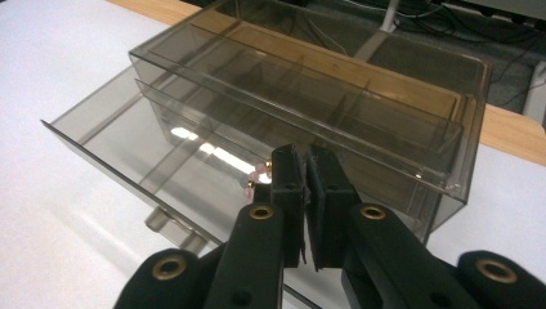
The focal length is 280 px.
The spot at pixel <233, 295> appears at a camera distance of 0.049 m.
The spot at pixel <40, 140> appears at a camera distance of 0.290 m.
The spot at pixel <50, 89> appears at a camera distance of 0.339 m.
